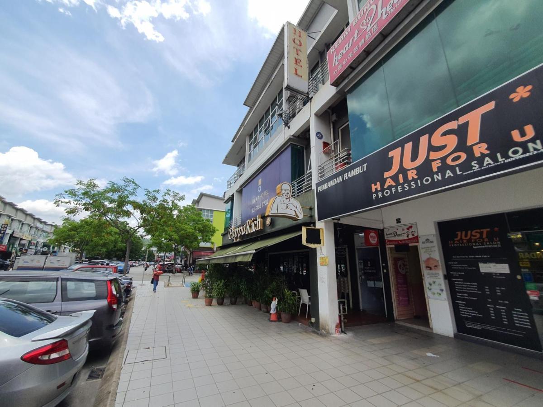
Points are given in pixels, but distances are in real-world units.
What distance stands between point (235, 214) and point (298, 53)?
36.2 feet

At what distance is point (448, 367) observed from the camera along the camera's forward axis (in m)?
4.29

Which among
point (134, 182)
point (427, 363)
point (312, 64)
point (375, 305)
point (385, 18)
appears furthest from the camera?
point (134, 182)

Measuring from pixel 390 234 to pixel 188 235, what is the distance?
28731 millimetres

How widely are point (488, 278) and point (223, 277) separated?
401 inches

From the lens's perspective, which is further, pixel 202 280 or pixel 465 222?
pixel 202 280

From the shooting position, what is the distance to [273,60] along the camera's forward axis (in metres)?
13.2

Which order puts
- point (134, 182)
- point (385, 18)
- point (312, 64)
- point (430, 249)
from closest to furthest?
point (385, 18)
point (430, 249)
point (312, 64)
point (134, 182)

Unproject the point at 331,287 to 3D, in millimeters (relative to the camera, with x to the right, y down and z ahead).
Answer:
(1738, 2465, 6570)

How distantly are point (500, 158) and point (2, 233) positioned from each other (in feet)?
169

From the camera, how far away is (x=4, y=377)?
229 cm

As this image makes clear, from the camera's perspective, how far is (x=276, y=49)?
12555 mm

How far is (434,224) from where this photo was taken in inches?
264

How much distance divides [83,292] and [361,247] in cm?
899

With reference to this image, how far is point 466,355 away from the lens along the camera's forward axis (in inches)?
192

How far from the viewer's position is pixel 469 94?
401 centimetres

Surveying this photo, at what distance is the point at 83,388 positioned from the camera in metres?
3.71

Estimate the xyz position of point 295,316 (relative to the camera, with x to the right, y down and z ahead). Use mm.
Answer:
(908, 4313, 8594)

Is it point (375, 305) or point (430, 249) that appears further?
point (375, 305)

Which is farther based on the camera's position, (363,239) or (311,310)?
(363,239)

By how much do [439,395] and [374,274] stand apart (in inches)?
212

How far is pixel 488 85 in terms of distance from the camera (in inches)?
149

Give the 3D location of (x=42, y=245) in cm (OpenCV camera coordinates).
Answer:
(-5697, 1043, 5603)
